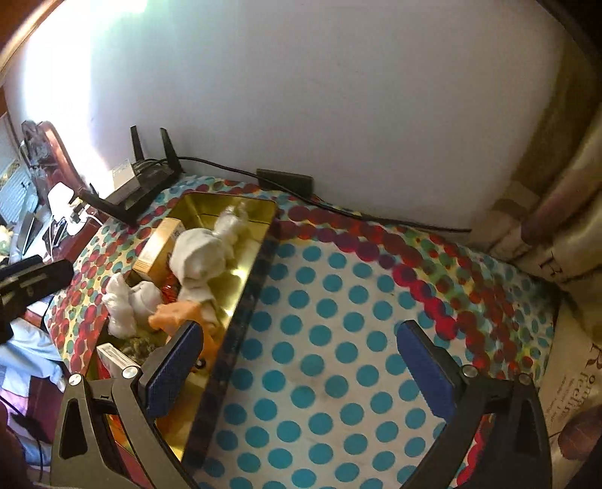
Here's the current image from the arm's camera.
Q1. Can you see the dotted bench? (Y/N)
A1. Y.

